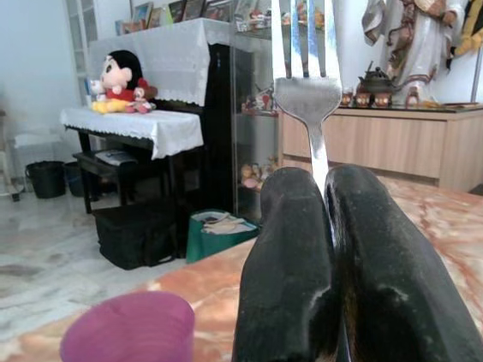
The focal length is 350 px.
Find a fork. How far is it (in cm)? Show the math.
Location: (311, 97)
Endpoints: (274, 92), (341, 88)
Apparent size = sqrt((341 - 274)^2 + (92 - 88)^2) = 67 px
Physical size ≈ 2.3 cm
Depth = focal length * physical size / apparent size = 350 * 2.3 / 67 = 12.0 cm
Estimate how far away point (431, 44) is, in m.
1.278
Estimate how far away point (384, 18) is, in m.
1.347
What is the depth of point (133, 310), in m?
0.235
